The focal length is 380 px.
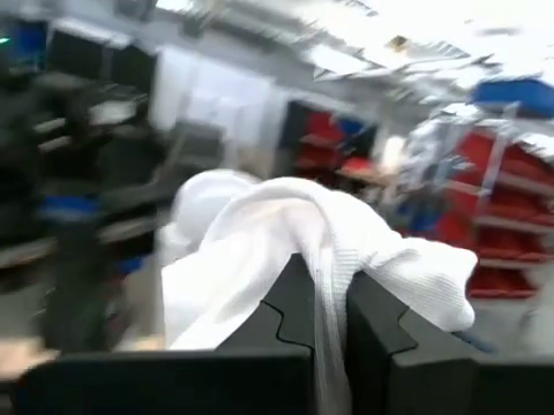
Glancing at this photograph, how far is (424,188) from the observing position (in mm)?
3207

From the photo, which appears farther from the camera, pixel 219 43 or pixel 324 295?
pixel 219 43

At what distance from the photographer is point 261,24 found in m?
4.47

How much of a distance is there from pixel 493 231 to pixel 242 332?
327.6 centimetres

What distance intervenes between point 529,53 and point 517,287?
2438 mm

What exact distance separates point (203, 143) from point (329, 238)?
4.04 meters

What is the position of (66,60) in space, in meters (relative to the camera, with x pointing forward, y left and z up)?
(3.810, 2.119, 1.482)

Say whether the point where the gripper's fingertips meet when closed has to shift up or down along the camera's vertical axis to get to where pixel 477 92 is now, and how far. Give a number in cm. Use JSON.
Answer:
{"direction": "up", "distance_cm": 93.7}

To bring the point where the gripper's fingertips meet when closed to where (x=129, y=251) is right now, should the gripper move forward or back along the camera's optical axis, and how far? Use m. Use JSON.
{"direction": "forward", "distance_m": 0.156}

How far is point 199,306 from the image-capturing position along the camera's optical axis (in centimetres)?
11.5

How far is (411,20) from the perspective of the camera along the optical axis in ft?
13.54

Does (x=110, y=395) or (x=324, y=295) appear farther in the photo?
(x=324, y=295)

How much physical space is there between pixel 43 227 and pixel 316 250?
7.78 inches

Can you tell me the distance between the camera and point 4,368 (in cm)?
55.4

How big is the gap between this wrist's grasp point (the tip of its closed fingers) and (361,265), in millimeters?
18

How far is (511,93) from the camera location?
266.5 centimetres

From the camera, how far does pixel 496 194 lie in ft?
9.03

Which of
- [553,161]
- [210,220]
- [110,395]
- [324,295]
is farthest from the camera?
[553,161]

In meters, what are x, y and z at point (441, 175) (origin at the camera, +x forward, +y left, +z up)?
(3.056, -1.364, 0.263)

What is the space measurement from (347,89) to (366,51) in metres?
0.51

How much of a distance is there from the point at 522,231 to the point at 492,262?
41.1cm

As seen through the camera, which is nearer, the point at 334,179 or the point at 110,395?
the point at 110,395

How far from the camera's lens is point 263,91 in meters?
4.72

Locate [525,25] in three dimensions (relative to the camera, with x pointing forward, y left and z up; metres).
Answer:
(3.675, -2.507, 1.834)

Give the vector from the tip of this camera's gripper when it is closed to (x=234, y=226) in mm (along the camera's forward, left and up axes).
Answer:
(19, 28, 13)

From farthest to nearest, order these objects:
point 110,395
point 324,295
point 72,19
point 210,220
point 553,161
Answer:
point 72,19, point 553,161, point 210,220, point 324,295, point 110,395

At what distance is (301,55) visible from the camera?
4.73 meters
